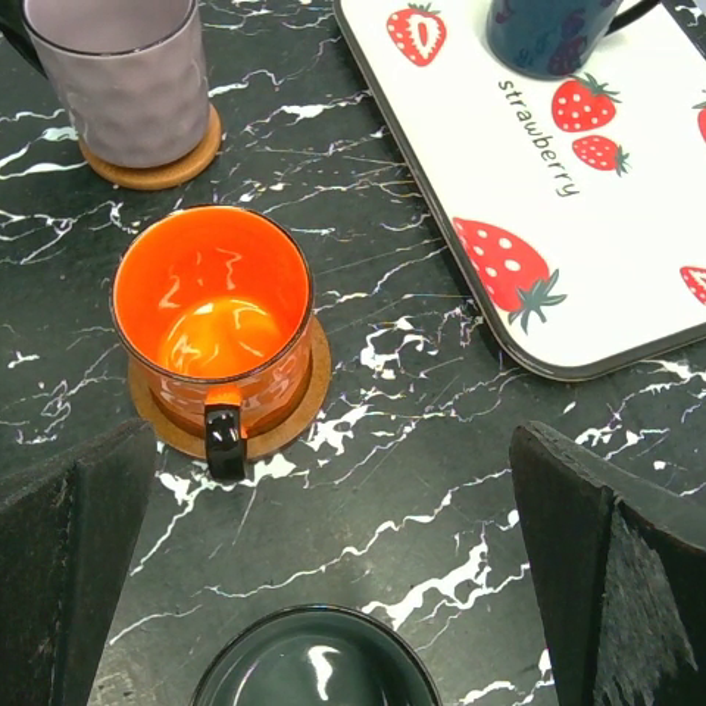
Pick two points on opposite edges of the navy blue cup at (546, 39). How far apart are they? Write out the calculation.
True size ≈ 8.0 cm
Edges: (487, 39), (600, 39)
Apparent size = 600 - 487 = 113 px
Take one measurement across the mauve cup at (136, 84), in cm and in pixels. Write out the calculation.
True size ≈ 8.1 cm
Edges: (52, 84), (206, 84)
Apparent size = 206 - 52 = 154 px
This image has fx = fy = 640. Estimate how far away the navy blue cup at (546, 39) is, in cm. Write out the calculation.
Depth = focal length × true size / apparent size = 640 × 8.0 / 113 = 45.3 cm
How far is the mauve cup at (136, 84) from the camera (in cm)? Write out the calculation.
Depth = focal length × true size / apparent size = 640 × 8.1 / 154 = 33.7 cm
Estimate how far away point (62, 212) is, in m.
0.39
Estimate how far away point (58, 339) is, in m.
0.36
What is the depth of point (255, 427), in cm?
32.4
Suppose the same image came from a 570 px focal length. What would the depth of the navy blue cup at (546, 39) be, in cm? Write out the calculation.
Depth = focal length × true size / apparent size = 570 × 8.0 / 113 = 40.4 cm
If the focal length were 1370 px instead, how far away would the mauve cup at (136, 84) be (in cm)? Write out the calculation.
Depth = focal length × true size / apparent size = 1370 × 8.1 / 154 = 72.1 cm
